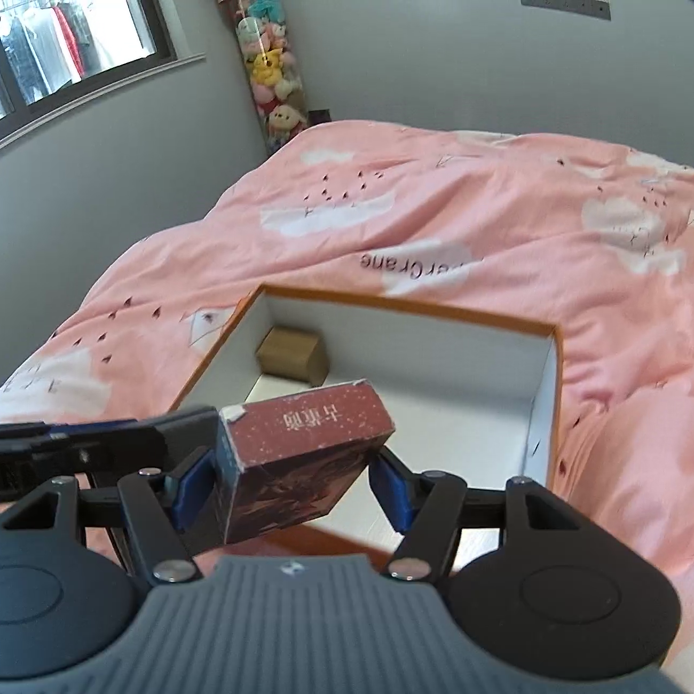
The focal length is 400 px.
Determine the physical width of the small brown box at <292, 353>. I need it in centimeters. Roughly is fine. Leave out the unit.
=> 6
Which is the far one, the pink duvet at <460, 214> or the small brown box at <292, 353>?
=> pink duvet
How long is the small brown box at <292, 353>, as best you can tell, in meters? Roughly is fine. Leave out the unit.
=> 0.08
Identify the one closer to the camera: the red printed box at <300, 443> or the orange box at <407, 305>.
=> red printed box
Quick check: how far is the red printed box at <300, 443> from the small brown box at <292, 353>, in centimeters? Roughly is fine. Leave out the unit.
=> 31
